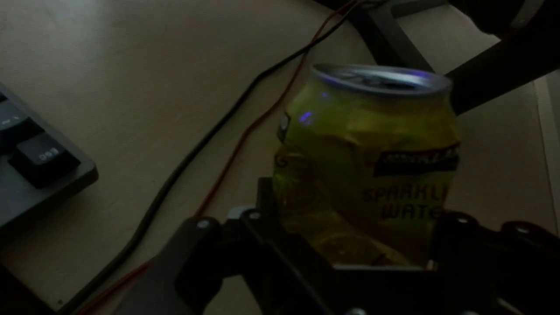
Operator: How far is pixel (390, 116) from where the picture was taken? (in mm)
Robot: 110mm.
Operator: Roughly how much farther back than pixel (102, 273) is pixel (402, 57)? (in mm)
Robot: 193mm.
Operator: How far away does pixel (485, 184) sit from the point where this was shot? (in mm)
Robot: 295mm.
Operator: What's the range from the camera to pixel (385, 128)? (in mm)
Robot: 109mm.
